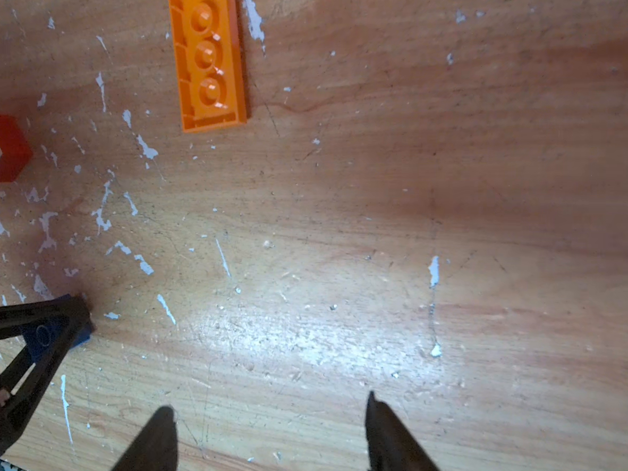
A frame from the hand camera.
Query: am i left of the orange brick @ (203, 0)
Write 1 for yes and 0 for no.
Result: 0
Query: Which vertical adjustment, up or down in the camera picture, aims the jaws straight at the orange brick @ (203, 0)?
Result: up
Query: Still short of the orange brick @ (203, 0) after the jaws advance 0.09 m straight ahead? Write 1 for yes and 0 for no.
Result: 1
